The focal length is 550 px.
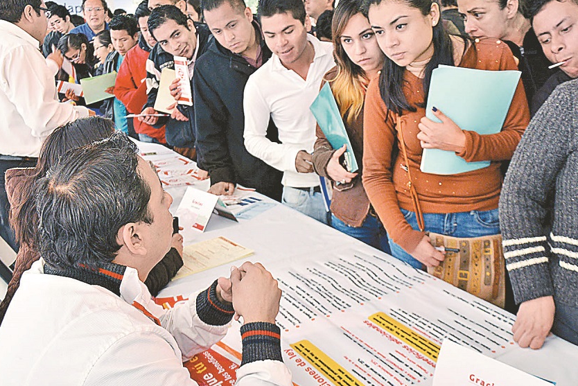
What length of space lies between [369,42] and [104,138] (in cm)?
103

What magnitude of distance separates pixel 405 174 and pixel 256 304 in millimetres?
760

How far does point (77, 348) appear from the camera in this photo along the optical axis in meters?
0.76

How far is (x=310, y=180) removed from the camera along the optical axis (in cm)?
219

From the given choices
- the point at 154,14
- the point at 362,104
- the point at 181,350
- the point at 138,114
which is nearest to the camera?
the point at 181,350

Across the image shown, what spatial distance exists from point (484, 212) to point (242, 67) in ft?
4.32

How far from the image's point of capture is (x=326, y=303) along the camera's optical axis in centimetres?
137

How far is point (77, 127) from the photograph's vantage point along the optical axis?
130 cm

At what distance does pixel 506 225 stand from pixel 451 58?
1.82 feet

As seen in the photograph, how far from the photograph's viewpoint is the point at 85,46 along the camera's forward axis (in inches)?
197

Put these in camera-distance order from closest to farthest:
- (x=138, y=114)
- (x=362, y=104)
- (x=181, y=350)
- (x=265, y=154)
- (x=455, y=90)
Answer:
(x=181, y=350)
(x=455, y=90)
(x=362, y=104)
(x=265, y=154)
(x=138, y=114)

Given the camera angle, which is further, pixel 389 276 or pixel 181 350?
pixel 389 276

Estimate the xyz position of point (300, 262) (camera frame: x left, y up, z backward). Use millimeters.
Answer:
(-35, -206, -1644)

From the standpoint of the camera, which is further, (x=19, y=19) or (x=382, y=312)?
(x=19, y=19)

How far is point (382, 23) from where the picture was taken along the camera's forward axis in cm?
147

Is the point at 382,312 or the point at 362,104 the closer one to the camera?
the point at 382,312

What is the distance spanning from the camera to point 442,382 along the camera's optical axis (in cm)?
94

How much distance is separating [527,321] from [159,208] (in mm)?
790

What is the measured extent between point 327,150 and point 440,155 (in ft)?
1.58

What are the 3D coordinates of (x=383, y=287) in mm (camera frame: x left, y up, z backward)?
(-247, -247, -1426)

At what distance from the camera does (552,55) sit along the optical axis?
1.72m

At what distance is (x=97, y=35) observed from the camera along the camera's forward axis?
500 centimetres

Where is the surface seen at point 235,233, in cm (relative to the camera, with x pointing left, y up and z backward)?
(19, -14, -192)
